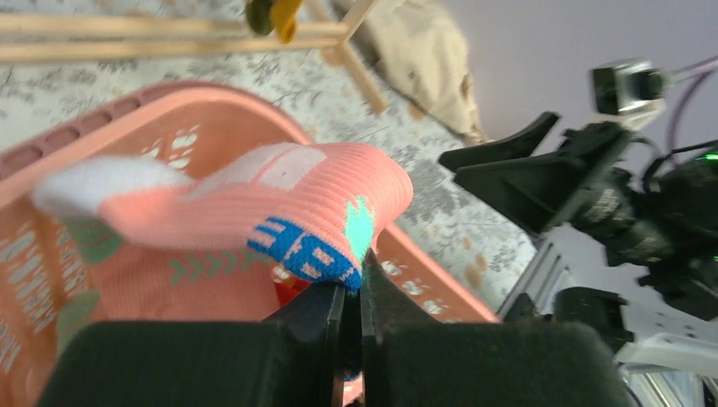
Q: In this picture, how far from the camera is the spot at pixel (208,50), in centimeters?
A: 42.5 centimeters
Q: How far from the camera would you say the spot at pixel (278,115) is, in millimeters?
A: 212 millimeters
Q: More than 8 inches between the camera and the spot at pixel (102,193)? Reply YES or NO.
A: NO
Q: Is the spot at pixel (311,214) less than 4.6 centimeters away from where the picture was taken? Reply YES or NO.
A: NO
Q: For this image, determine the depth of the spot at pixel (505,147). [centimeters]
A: 35.4 centimeters
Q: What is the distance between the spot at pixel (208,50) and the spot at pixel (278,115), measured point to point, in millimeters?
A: 283 millimeters
